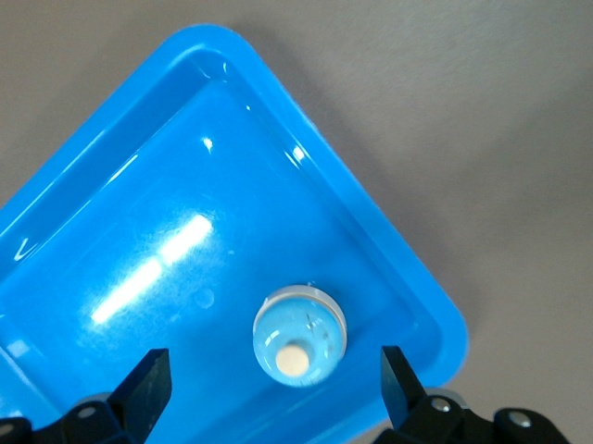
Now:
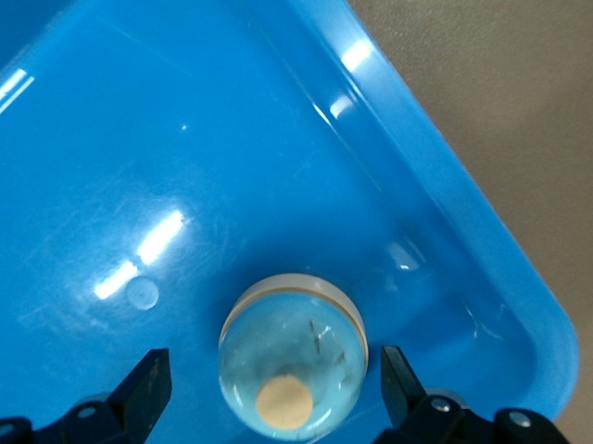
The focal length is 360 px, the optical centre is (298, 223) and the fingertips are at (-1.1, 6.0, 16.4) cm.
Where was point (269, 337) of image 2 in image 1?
[282, 324]
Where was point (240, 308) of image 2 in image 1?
[266, 307]
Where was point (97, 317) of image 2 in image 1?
[175, 313]
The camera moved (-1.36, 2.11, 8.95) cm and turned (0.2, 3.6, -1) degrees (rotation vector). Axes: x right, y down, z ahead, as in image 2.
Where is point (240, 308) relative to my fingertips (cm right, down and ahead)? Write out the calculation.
In image 1: (266, 307)
Lens distortion: small
Corrected for the turn = (266, 307) rotated by (-0.2, -3.6, 1) degrees = (242, 308)
Shift in x = 242 − 240 = 2 px, too small to triangulate
Depth ≈ 14.5 cm
Right of the camera = (x − centre x) × depth / focal length = (240 − 298) × 14.5 / 360 = -2.3 cm
Down from the camera = (y − centre y) × depth / focal length = (308 − 223) × 14.5 / 360 = 3.4 cm
From the fingertips = (right, down, depth) − fingertips = (-2.3, 3.4, 14.5) − (-1.1, 6.0, 16.4) = (-1.2, -2.6, -1.9) cm
Between the fingers? no
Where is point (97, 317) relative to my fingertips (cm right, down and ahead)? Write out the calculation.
In image 1: (175, 313)
Lens distortion: small
Corrected for the turn = (175, 313) rotated by (-0.2, -3.6, 1) degrees = (147, 314)
Shift in x = 147 − 97 = 50 px
Pixels from centre = 147 − 298 = -151 px
Depth = (focal length × move right − pixels from centre × move ahead) / shift = (360 × (-1.36) − (-151) × 8.95) / 50 = (-489.6 − (-1351.45)) / 50 = 861.85 / 50 = 17.2 cm
Right of the camera = (x − centre x) × depth / focal length = (97 − 298) × 17.2 / 360 = -9.6 cm
Down from the camera = (y − centre y) × depth / focal length = (317 − 223) × 17.2 / 360 = 4.5 cm
From the fingertips = (right, down, depth) − fingertips = (-9.6, 4.5, 17.2) − (-1.1, 6.0, 16.4) = (-8.5, -1.5, 0.8) cm
Between the fingers? no
